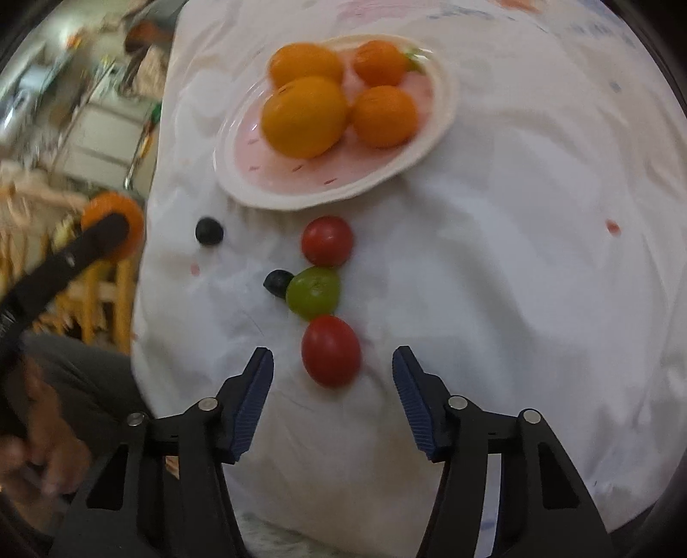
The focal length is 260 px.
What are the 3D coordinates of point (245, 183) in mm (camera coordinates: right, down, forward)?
(-65, -76, 180)

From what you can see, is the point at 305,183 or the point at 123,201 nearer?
the point at 123,201

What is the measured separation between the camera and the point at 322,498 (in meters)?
0.129

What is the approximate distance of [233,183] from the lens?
178mm

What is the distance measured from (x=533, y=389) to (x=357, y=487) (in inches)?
4.38

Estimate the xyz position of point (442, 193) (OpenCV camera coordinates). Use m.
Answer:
(0.063, -0.053, 0.136)

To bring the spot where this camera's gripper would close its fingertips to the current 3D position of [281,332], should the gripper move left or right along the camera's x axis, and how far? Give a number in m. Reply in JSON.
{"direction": "left", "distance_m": 0.035}

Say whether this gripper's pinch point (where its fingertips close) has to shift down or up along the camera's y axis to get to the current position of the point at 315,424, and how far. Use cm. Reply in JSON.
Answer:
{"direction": "down", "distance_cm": 4.7}

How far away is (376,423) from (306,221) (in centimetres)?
13.2

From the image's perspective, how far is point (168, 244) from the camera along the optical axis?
225 millimetres

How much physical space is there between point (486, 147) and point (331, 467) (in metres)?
0.214

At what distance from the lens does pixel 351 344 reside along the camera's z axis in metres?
0.133

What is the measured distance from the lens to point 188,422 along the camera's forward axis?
6.6cm

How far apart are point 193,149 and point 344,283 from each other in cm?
23.3

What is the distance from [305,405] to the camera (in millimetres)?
149

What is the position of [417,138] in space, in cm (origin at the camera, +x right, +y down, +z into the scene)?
(5.0, -8.8, 13.5)

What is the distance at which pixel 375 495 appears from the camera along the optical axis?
11.7cm

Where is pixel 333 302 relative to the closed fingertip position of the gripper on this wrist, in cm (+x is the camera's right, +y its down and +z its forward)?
(-0.1, -2.7, 1.8)

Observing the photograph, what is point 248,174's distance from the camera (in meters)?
0.190

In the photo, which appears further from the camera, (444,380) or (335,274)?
(335,274)

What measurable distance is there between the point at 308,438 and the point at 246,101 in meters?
0.287

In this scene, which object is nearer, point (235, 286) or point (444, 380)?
point (444, 380)

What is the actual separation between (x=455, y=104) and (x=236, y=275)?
193mm

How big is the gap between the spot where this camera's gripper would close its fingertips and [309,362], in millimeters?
15

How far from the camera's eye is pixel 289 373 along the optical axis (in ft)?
0.523
